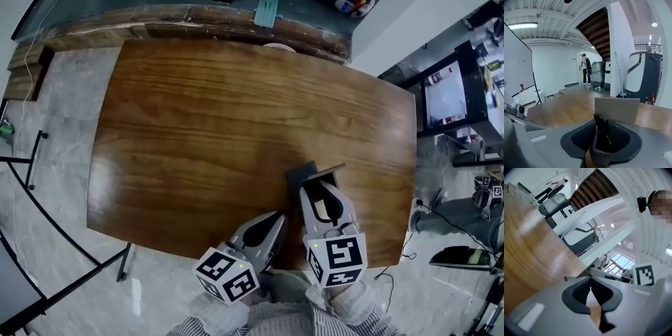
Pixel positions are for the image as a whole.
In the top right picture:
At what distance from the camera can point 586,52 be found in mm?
3868

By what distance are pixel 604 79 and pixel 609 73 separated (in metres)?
0.31

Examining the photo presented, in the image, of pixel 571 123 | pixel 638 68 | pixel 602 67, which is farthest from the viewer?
pixel 602 67

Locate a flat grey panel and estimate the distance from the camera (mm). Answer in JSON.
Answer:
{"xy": [616, 109], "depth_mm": 85}

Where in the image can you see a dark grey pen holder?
(601, 155)

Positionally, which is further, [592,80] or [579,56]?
[579,56]

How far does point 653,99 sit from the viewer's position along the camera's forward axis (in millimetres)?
578

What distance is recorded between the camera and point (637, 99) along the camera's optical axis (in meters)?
0.07

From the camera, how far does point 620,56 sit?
1.03m

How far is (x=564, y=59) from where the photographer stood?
10.120 feet

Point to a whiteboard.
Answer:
(513,68)

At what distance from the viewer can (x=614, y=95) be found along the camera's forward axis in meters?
1.12

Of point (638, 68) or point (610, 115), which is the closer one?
point (610, 115)

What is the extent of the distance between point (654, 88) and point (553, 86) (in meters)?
3.66

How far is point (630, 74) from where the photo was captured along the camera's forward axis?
970 millimetres

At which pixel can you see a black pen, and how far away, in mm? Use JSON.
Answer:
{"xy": [601, 125], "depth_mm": 93}

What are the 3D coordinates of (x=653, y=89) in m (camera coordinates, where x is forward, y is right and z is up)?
(0.590, 1.108, -0.061)

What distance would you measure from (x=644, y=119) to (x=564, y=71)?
3480mm

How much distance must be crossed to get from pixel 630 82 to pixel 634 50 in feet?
9.75

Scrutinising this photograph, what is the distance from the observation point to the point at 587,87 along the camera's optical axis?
8.728ft

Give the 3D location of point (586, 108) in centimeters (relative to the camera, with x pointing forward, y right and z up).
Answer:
(33.3, -1.4, -15.0)
